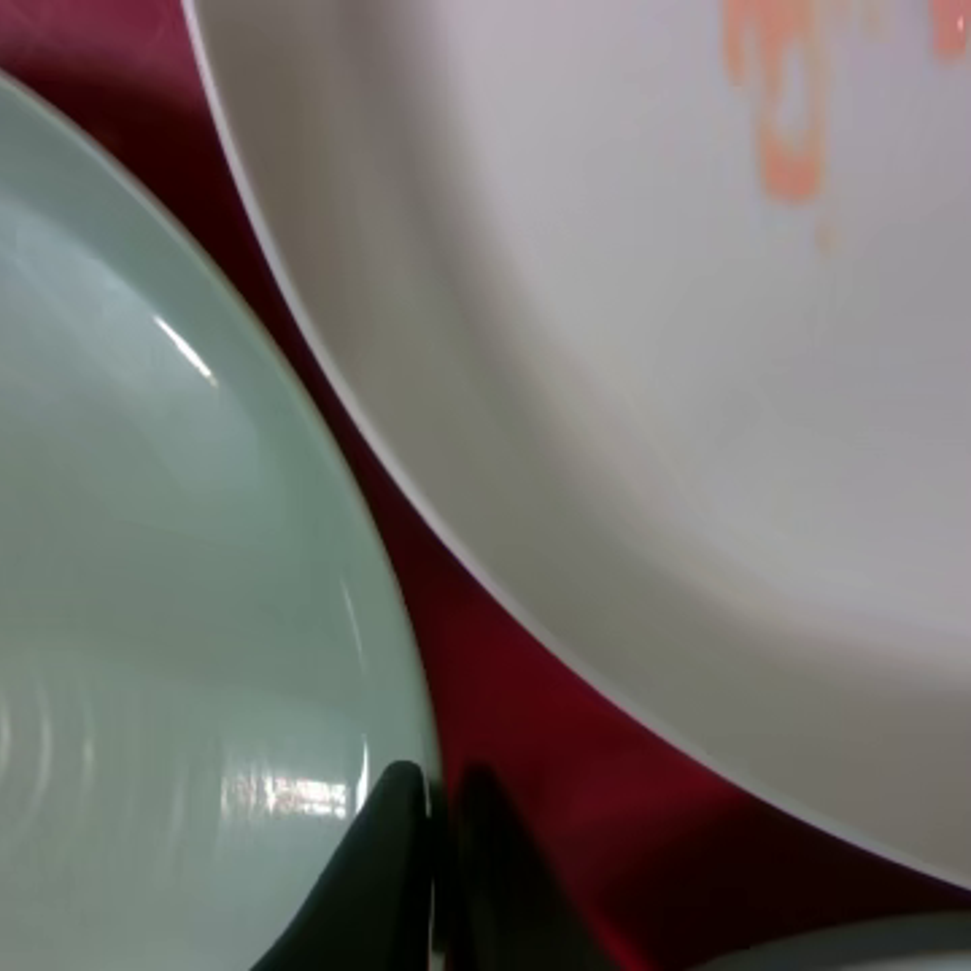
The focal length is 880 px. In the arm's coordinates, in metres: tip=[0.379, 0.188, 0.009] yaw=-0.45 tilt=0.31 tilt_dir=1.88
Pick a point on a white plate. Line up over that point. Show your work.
White plate: pixel (853, 446)
Spot straight below the gripper: (467, 732)
Offset right in the image ≈ 0.042 m
Offset up in the image ≈ 0.038 m
Image right, in the arm's axes = (cos(yaw), sin(yaw)) = (cos(-0.45), sin(-0.45)) = (0.900, -0.435)
Image up, in the arm's axes = (-sin(yaw), cos(yaw)) = (0.435, 0.900)
Move = offset right × image right + offset up × image up = 0.042 × (0.900, -0.435) + 0.038 × (0.435, 0.900) = (0.054, 0.016) m
Target = tip + move = (0.379, 0.188) + (0.054, 0.016) = (0.433, 0.204) m
Length of the move = √(0.054² + 0.016²) = 0.056 m
Already lined up (within 0.02 m)? 0.056 ≥ 0.02, so no
